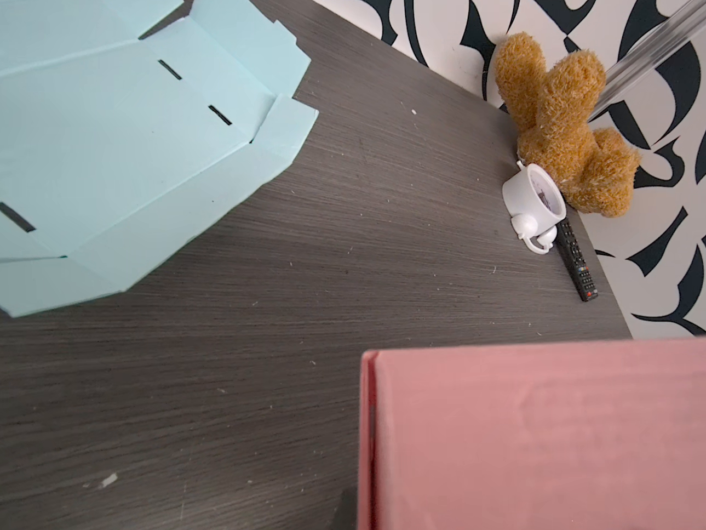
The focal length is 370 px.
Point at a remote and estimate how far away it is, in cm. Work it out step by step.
Pixel: (565, 234)
Edge pixels: (558, 222), (589, 300)
Size in pixels = √((589 − 558)² + (300 − 222)²) = 84 px
Physical size ≈ 12.0 cm
Distance = focal length × physical size / size in pixels = 370 × 12.0 / 84 = 52.9 cm
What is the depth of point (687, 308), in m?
0.601
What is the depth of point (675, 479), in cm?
6.0
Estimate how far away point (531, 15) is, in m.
0.562
